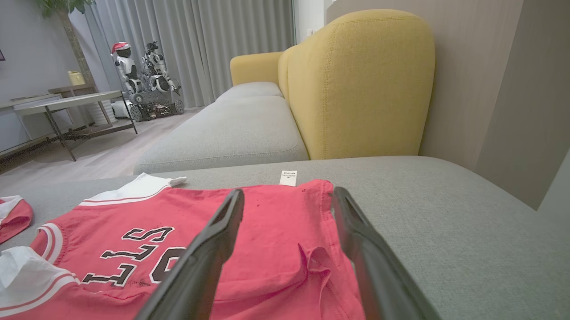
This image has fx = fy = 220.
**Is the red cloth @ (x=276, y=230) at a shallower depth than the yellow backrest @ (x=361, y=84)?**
yes

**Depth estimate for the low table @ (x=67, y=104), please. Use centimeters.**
about 169.3 centimeters

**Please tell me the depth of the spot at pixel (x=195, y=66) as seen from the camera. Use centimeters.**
about 339.1 centimeters

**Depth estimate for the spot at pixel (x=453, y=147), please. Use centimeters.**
about 54.4 centimeters

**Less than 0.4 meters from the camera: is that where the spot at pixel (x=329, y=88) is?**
no

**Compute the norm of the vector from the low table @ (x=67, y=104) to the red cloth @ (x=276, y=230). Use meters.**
about 2.341 meters

